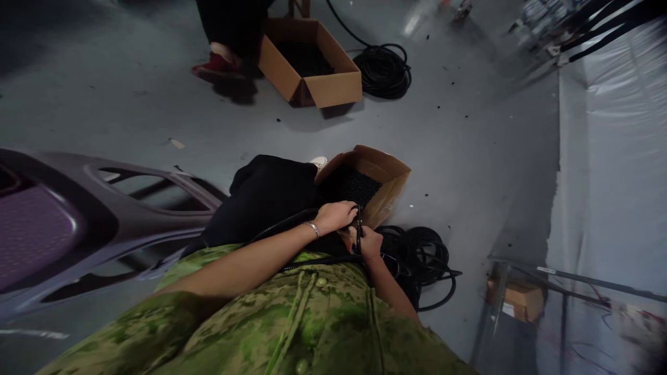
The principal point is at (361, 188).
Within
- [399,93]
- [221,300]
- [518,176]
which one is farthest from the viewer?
[518,176]

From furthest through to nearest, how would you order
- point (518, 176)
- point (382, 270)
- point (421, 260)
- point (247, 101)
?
point (518, 176) → point (421, 260) → point (247, 101) → point (382, 270)

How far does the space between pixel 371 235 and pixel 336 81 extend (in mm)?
930

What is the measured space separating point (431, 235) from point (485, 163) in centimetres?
103.2

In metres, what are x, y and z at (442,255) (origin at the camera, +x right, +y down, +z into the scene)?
(0.498, 0.549, 1.016)

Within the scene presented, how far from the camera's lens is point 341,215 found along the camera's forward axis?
1.226 feet

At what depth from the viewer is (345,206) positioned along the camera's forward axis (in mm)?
397

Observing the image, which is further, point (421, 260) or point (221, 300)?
point (421, 260)

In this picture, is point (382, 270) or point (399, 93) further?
point (399, 93)

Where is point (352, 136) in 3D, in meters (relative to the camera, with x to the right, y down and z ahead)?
(-0.054, -0.416, 1.024)

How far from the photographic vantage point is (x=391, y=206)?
58.0 centimetres

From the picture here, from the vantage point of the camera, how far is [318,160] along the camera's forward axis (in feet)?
2.645

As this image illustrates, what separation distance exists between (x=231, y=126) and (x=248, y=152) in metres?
0.167

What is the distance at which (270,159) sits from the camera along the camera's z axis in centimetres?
37.4

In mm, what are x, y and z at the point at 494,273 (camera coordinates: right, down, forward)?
(963, 817, 1195)

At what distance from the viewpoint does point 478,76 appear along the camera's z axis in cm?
165.4

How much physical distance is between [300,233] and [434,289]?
39.96 inches

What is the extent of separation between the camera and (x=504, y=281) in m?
1.084

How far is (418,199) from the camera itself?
1080mm

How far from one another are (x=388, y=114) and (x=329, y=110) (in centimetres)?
41.9

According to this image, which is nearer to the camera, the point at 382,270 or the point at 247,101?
the point at 382,270

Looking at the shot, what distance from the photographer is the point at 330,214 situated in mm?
370

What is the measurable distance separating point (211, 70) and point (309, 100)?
0.383 m
